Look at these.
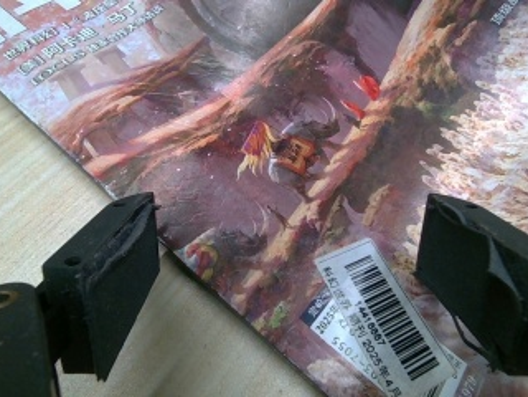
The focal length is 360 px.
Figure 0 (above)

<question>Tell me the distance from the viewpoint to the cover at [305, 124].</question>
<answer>12.7cm</answer>
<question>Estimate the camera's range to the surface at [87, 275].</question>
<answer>6.1cm</answer>
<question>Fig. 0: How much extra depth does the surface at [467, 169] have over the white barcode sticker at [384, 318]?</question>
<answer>2.7cm</answer>
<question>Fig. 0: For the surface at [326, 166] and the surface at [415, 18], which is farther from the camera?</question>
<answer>the surface at [415, 18]</answer>
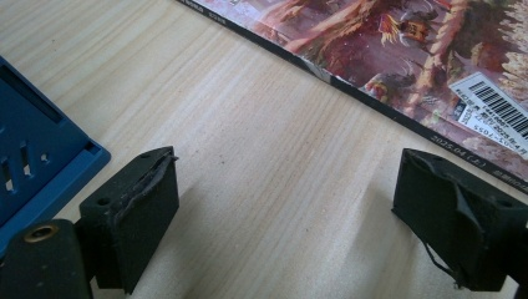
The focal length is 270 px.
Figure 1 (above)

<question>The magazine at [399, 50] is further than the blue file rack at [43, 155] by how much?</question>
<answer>3.7cm</answer>
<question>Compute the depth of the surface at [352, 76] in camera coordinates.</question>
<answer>12.4cm</answer>
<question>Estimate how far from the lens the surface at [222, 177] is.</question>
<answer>10.7cm</answer>
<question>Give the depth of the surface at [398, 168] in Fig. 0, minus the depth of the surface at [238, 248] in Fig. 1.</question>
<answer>2.8cm</answer>
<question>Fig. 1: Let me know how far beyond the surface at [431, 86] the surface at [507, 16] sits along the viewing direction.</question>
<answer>2.2cm</answer>
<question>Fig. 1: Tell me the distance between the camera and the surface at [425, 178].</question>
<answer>7.5cm</answer>
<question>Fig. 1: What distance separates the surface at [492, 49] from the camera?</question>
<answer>13.1cm</answer>
